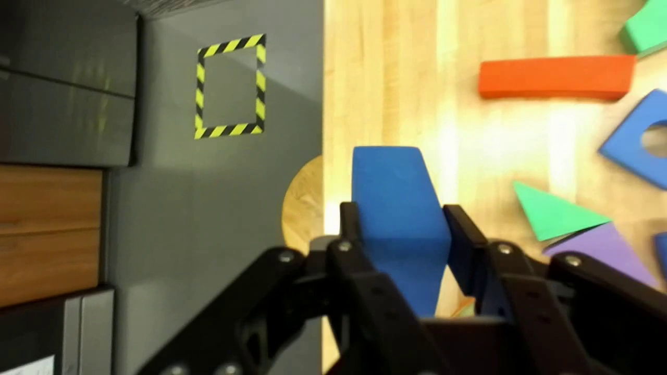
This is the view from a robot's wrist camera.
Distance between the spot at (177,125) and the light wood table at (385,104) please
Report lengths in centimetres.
roughly 191 cm

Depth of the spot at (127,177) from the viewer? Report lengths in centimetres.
About 239 cm from the camera.

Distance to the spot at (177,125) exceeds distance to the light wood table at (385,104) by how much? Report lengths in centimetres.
My estimate is 163 cm.

